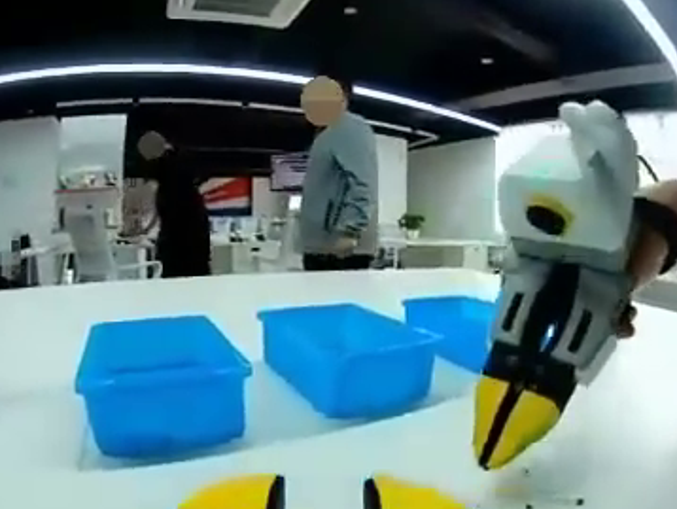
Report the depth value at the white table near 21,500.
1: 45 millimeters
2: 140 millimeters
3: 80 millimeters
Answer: 2
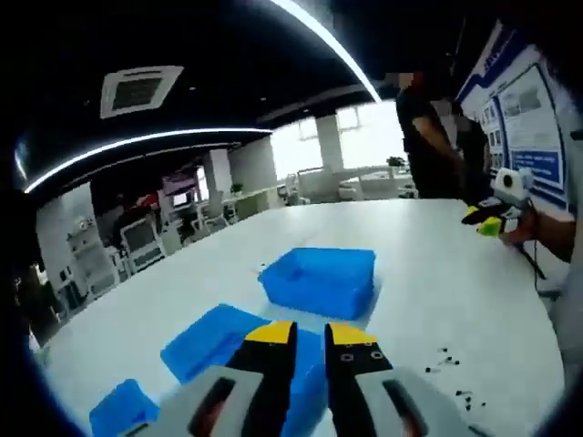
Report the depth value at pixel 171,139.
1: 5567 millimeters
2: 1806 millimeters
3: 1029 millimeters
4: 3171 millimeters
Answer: 4
